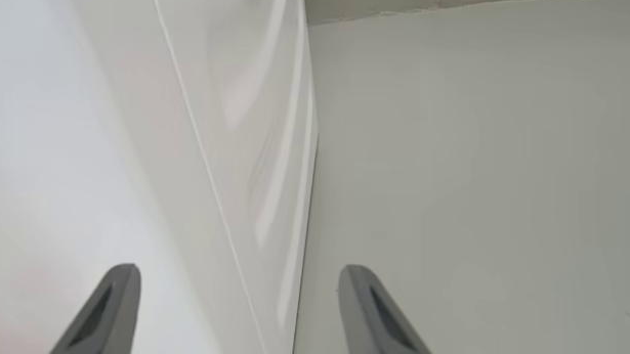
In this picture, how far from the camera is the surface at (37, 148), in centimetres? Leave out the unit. 13.8
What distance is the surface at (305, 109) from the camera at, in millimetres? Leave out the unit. 521
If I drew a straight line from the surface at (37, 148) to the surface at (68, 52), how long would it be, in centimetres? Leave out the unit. 3.8
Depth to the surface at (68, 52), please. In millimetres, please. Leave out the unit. 117
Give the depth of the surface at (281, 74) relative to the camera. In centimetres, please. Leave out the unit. 38.0
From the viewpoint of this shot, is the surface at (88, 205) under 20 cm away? yep
